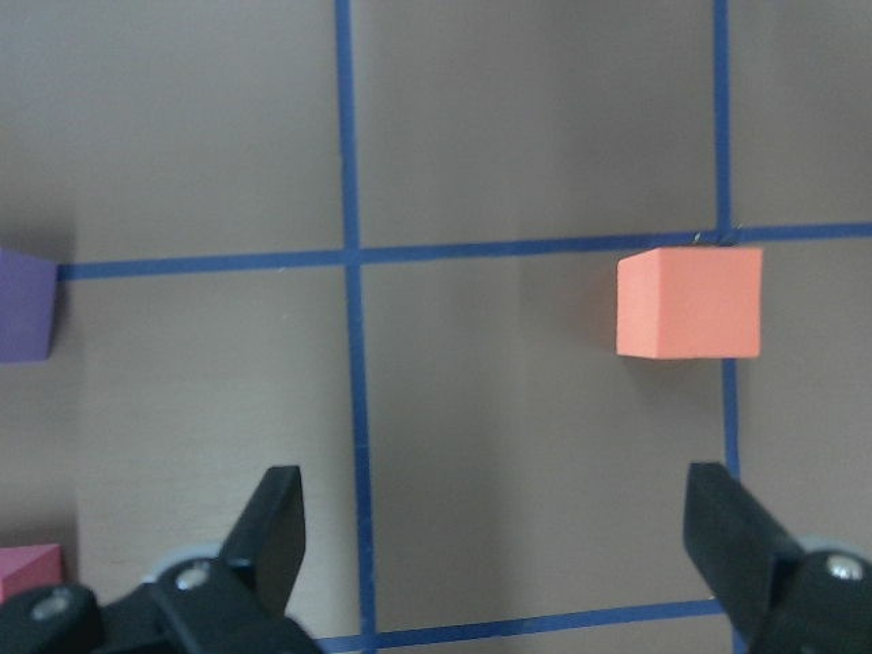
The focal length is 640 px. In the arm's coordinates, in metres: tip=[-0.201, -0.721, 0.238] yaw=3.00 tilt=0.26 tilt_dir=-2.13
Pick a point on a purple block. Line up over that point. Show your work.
Purple block: pixel (29, 278)
Where the gripper would land: (432, 399)
Gap right in the picture ≈ -0.228 m
Gap up in the picture ≈ 0.074 m
Picture right, in the arm's axes = (cos(yaw), sin(yaw)) = (cos(3.00), sin(3.00)) = (-0.990, 0.141)
Picture up, in the arm's axes = (-sin(yaw), cos(yaw)) = (-0.141, -0.990)
Move = gap right × picture right + gap up × picture up = -0.228 × (-0.990, 0.141) + 0.074 × (-0.141, -0.990) = (0.215, -0.105) m
Goal = tip + move = (-0.201, -0.721) + (0.215, -0.105) = (0.014, -0.826) m
Distance to move = √(0.215² + (-0.105)²) = 0.239 m
Lined up before moving (within 0.02 m)? 0.239 ≥ 0.02, so no
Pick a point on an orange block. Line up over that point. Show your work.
Orange block: pixel (688, 300)
Where the gripper would land: (432, 399)
Gap right in the picture ≈ 0.138 m
Gap up in the picture ≈ 0.058 m
Picture right, in the arm's axes = (cos(yaw), sin(yaw)) = (cos(3.00), sin(3.00)) = (-0.990, 0.141)
Picture up, in the arm's axes = (-sin(yaw), cos(yaw)) = (-0.141, -0.990)
Move = gap right × picture right + gap up × picture up = 0.138 × (-0.990, 0.141) + 0.058 × (-0.141, -0.990) = (-0.145, -0.038) m
Goal = tip + move = (-0.201, -0.721) + (-0.145, -0.038) = (-0.346, -0.759) m
Distance to move = √((-0.145)² + (-0.038)²) = 0.150 m
Lined up before moving (within 0.02 m)? 0.150 ≥ 0.02, so no
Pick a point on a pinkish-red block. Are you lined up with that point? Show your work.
Pinkish-red block: pixel (32, 566)
Where the gripper would land: (432, 399)
Gap right in the picture ≈ -0.226 m
Gap up in the picture ≈ -0.087 m
Picture right, in the arm's axes = (cos(yaw), sin(yaw)) = (cos(3.00), sin(3.00)) = (-0.990, 0.141)
Picture up, in the arm's axes = (-sin(yaw), cos(yaw)) = (-0.141, -0.990)
Move = gap right × picture right + gap up × picture up = -0.226 × (-0.990, 0.141) + (-0.087) × (-0.141, -0.990) = (0.236, 0.054) m
Goal = tip + move = (-0.201, -0.721) + (0.236, 0.054) = (0.035, -0.667) m
Distance to move = √(0.236² + 0.054²) = 0.242 m
Lined up (within 0.02 m)? 0.242 ≥ 0.02, so no
